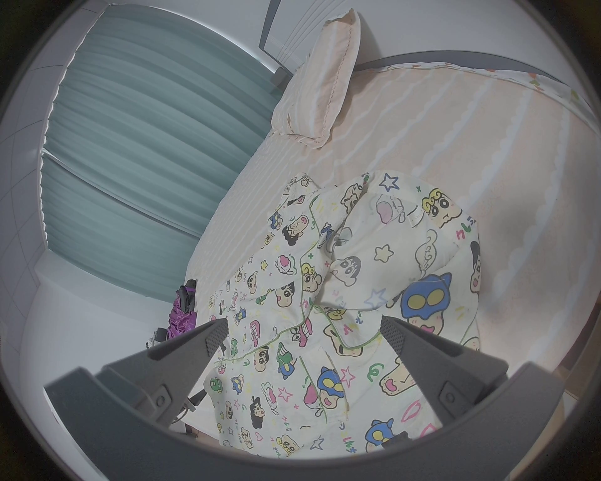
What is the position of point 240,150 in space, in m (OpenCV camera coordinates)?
(-0.535, -0.815, 1.299)

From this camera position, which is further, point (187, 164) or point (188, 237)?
point (188, 237)

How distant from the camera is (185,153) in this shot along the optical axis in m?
1.128

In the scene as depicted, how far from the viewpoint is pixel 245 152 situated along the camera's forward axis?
4.328 ft

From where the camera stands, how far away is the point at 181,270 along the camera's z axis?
6.110 ft

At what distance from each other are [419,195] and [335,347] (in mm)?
200

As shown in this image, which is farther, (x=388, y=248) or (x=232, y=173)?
(x=232, y=173)

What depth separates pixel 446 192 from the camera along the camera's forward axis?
0.140 metres

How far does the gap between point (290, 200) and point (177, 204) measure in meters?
1.618

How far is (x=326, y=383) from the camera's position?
0.489 feet

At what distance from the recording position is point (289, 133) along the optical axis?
0.559m

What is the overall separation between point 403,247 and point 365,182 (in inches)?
4.14

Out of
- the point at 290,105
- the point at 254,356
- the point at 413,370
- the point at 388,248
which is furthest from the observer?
the point at 290,105

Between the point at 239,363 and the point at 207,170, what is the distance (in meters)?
1.540

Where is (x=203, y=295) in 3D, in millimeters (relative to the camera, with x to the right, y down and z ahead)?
(-434, 245, 644)

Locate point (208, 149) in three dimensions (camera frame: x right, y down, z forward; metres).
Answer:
(-0.805, -0.804, 1.185)

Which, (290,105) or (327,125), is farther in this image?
(290,105)

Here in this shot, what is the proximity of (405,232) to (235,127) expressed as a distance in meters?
1.555

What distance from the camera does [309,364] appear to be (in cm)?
17.4

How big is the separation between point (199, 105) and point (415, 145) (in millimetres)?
1575

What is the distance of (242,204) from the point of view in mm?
686

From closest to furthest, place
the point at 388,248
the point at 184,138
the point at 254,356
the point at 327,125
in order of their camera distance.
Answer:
the point at 388,248 → the point at 254,356 → the point at 327,125 → the point at 184,138

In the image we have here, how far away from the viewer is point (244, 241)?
0.490 meters
